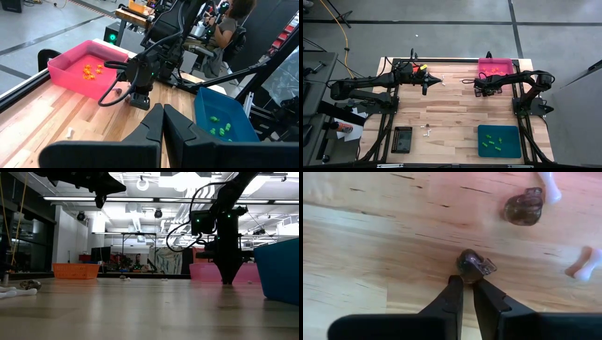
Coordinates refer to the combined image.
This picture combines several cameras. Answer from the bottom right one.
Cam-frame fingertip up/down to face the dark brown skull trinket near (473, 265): up
